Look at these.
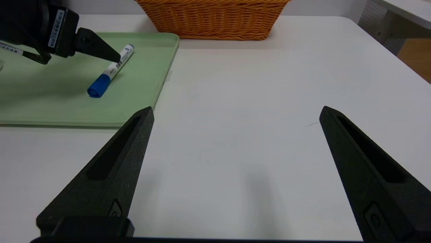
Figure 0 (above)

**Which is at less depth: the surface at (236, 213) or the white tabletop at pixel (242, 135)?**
The surface at (236, 213) is closest.

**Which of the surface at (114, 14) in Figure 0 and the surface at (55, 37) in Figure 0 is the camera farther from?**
I'd go with the surface at (114, 14) in Figure 0.

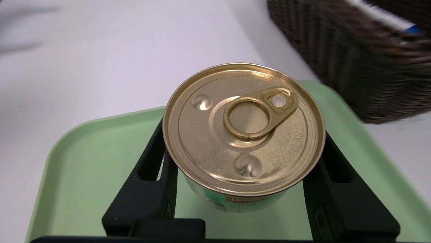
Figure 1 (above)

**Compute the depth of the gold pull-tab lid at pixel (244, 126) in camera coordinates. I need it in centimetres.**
9.1 centimeters or so.

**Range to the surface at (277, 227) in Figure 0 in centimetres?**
The camera is 17.7 centimeters from the surface at (277, 227) in Figure 0.

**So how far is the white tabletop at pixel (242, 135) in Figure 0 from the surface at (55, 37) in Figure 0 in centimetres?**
About 23.0 centimeters.

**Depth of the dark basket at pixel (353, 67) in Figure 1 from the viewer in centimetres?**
Roughly 17.6 centimeters from the viewpoint.

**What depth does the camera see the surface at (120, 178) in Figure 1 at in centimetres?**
Estimated at 18.1 centimeters.

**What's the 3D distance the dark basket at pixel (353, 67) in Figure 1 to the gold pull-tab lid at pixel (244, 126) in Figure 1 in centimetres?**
About 13.9 centimeters apart.

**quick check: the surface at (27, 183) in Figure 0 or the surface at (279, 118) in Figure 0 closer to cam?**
The surface at (27, 183) in Figure 0 is closer.

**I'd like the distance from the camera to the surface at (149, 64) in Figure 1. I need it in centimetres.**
About 27.5 centimeters.

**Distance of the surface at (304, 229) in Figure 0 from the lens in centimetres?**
17.6 centimeters from the camera.

